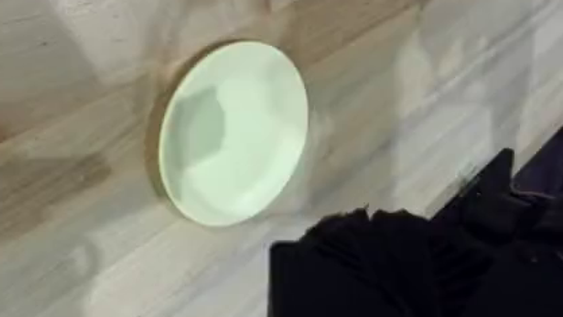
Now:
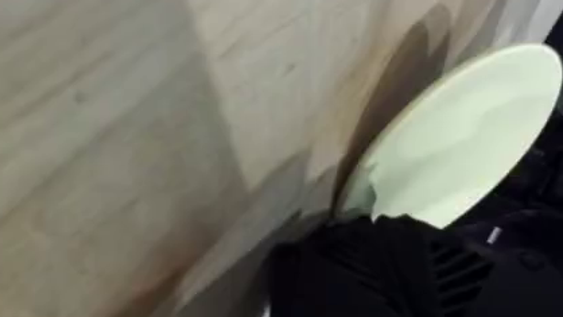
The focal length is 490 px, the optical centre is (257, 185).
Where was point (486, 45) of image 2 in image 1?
[385, 85]
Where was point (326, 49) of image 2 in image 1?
[82, 40]
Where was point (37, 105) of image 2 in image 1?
out of view
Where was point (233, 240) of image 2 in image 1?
[27, 145]
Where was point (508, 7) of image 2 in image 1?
[408, 56]
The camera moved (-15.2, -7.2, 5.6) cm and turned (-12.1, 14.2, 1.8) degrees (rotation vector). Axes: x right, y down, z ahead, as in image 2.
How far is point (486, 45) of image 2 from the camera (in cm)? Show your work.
Same point in image 1: (385, 85)
Lens distortion: small
With the camera's turn undone = (385, 85) rotated by (12.1, -14.2, -1.8) degrees = (260, -27)
Parallax in x = 260 − 486 = -226 px
Pixels from centre = 260 − 257 = 3 px
Depth = (focal length × move right − pixels from centre × move ahead) ÷ parallax = (490 × (-15.2) − 3 × 5.6) ÷ (-226) = (-7448 − 16.8) ÷ (-226) = -7464.8 ÷ (-226) = 33.0 cm
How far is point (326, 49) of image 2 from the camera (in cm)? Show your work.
Same point in image 1: (82, 40)
Lens distortion: small
With the camera's turn undone = (82, 40) rotated by (12.1, -14.2, -1.8) degrees = (-107, -105)
Parallax in x = -107 − 326 = -433 px
Pixels from centre = -107 − 257 = -364 px
Depth = (focal length × move right − pixels from centre × move ahead) ÷ parallax = (490 × (-15.2) − (-364) × 5.6) ÷ (-433) = (-7448 − (-2038.4)) ÷ (-433) = -5409.6 ÷ (-433) = 12.5 cm
